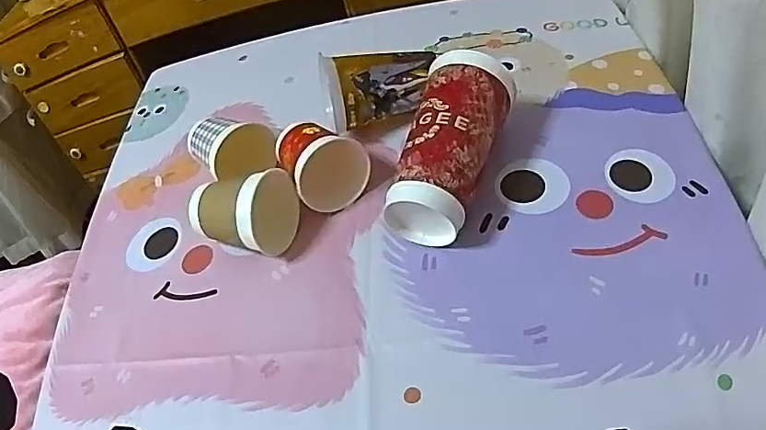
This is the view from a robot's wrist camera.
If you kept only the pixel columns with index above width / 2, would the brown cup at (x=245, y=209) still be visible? No.
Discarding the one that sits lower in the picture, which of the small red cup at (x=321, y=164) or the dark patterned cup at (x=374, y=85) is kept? The dark patterned cup.
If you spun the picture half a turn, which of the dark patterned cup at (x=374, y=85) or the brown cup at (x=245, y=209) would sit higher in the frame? The brown cup.
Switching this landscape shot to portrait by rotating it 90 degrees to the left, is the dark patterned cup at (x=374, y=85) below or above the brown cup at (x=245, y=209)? Above.
